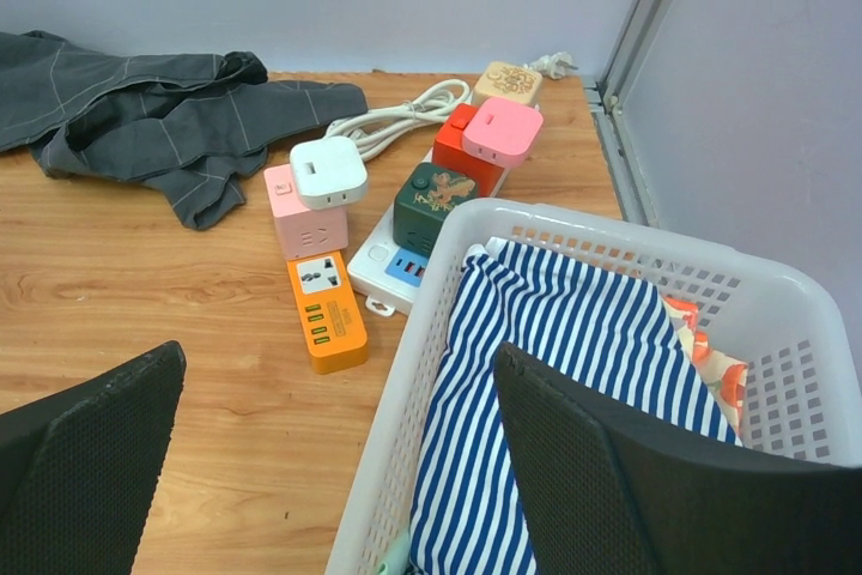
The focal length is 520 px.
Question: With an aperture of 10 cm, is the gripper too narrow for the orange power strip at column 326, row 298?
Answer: Nope.

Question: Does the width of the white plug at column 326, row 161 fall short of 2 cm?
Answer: Nope.

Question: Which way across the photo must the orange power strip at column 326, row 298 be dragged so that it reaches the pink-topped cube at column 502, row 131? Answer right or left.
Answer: right

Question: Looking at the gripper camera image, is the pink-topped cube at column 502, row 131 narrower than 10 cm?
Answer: Yep.

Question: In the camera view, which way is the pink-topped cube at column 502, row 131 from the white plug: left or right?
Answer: right

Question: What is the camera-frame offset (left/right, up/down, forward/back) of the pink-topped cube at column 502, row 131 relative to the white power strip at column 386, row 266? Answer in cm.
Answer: 9.9 to the right, then 11.5 up, then 1.6 back

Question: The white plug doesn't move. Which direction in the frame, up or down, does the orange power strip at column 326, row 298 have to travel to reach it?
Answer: up

